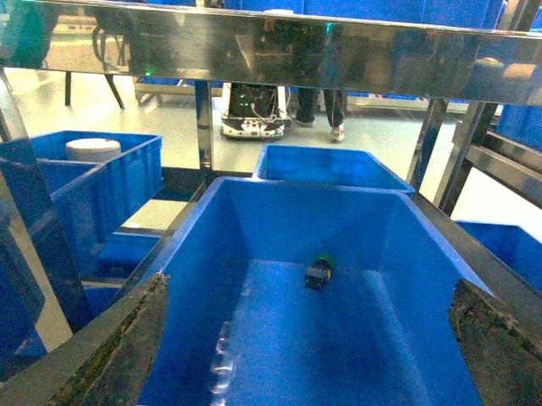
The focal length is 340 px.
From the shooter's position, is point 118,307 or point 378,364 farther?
point 378,364

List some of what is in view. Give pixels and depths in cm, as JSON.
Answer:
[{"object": "green button", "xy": [319, 269], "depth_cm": 61.5}]

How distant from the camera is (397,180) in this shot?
2.457 feet

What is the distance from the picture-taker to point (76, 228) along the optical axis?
0.57m

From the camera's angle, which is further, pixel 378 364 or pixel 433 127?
pixel 433 127

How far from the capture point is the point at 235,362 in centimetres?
45.7

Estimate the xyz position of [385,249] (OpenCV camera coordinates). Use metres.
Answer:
(0.209, 0.078, 0.653)

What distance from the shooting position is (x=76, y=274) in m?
0.36

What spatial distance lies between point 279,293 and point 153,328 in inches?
20.54

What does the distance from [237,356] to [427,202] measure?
774 millimetres

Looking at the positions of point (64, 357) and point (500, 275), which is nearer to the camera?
point (64, 357)

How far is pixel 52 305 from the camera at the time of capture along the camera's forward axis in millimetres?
335

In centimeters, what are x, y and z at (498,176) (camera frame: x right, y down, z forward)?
(55.2, -8.3, 84.1)

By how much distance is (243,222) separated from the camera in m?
0.66

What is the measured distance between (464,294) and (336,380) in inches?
15.80

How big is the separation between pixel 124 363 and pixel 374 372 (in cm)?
45.2

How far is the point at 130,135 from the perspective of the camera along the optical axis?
1.05 meters

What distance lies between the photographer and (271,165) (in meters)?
1.05
